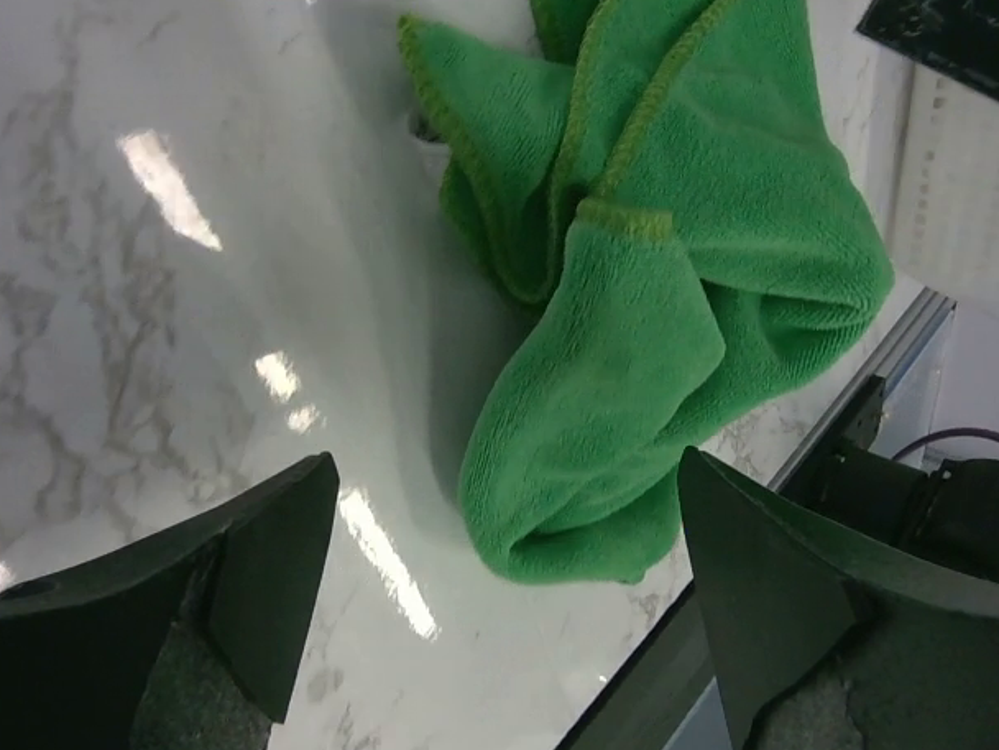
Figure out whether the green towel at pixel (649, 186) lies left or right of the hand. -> Right
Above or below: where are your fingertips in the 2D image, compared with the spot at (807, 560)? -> Above
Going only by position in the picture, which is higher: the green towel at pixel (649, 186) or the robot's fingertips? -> The green towel at pixel (649, 186)
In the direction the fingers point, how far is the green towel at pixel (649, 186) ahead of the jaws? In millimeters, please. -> Around 63 mm
